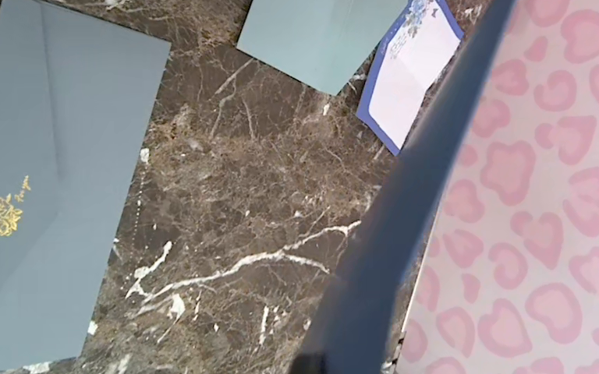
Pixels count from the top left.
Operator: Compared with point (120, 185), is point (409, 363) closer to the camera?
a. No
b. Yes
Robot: a. No
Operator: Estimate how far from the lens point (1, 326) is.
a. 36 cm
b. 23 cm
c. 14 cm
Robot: a. 36 cm
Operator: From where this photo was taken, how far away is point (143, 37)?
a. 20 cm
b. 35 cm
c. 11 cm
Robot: b. 35 cm
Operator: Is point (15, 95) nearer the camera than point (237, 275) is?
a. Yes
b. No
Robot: a. Yes
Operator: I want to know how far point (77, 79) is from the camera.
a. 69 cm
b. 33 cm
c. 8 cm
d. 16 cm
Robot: b. 33 cm
